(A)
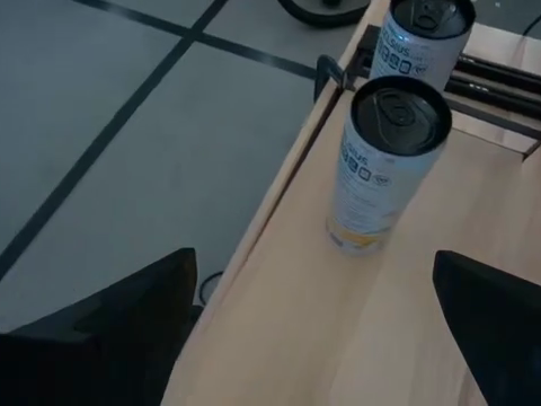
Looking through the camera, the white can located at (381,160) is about 18.6 cm away.
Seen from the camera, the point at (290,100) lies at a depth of 164.0 cm.
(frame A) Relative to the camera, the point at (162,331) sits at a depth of 8.3 cm.
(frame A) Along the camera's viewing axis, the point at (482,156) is 35.2 cm out.
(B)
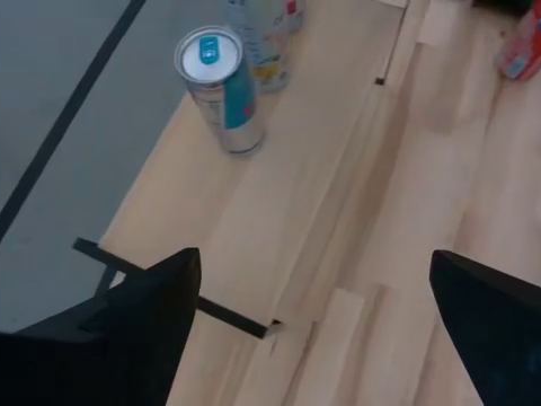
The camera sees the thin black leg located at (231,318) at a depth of 31.5 cm.
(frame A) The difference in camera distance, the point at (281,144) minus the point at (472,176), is 119.2 cm.
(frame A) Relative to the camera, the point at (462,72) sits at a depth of 58.1 cm.
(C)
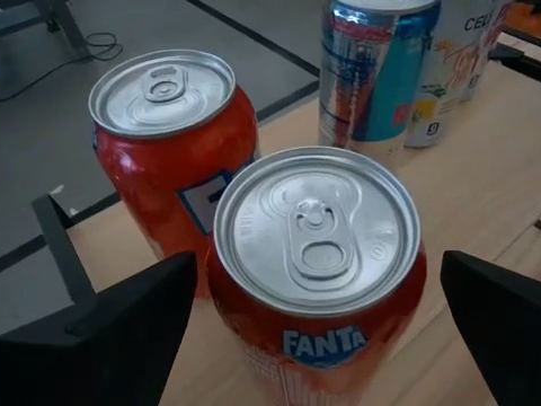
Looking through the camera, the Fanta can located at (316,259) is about 8.8 cm away.
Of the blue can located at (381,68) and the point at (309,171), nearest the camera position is the point at (309,171).
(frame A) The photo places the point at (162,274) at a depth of 8.5 cm.
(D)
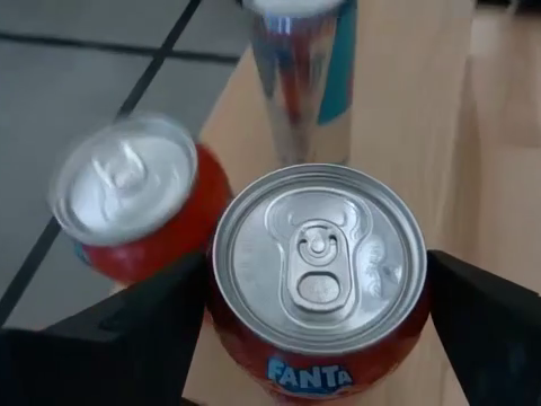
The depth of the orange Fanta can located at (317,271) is 8.8 cm.
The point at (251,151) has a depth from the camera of 28.0 cm.
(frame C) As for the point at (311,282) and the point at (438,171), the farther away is the point at (438,171).
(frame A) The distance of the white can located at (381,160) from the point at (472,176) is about 21.0 cm.
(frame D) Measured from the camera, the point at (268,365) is 8.5 cm away.
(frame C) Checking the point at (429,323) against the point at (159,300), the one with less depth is the point at (159,300).
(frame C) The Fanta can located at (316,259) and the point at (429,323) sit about 13.9 cm from each other.
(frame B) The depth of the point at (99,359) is 5.9 cm.
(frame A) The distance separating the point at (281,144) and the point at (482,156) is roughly 121.1 cm.
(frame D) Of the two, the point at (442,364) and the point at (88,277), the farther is the point at (88,277).
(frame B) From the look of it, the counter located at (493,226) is 48.1 cm from the camera.
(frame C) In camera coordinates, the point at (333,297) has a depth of 8.3 cm.
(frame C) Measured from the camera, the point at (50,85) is 221.6 cm away.
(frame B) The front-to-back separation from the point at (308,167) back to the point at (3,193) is 118.0 cm.
